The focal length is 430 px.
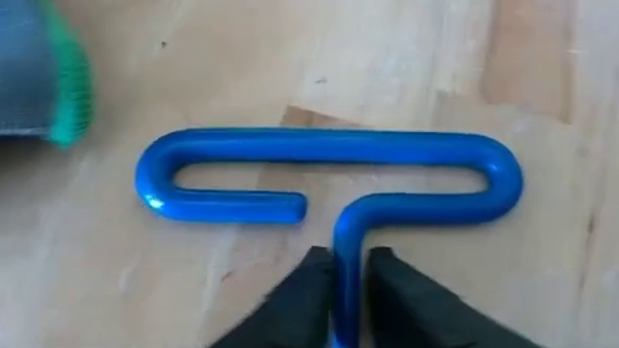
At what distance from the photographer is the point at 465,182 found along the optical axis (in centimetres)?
10.5

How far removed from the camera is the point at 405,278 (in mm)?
84

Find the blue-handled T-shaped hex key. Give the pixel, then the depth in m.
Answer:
[331, 147], 0.103 m

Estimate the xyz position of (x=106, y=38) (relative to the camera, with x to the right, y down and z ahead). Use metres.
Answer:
(-0.056, -0.037, 0.118)

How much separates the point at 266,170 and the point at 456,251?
4.9cm

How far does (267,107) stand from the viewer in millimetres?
112

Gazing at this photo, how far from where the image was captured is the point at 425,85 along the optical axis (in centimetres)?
11.7

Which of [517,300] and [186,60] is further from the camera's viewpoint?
[186,60]

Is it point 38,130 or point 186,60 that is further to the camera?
point 186,60

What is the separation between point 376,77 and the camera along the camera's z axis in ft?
0.39

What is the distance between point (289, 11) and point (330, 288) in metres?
0.08

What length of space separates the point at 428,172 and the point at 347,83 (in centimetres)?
3.3

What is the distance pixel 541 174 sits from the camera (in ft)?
0.35

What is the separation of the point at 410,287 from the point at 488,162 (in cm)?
4.2

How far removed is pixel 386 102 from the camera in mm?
114

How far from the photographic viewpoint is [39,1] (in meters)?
0.10

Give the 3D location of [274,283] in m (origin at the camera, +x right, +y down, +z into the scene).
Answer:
(-0.008, 0.024, 0.093)
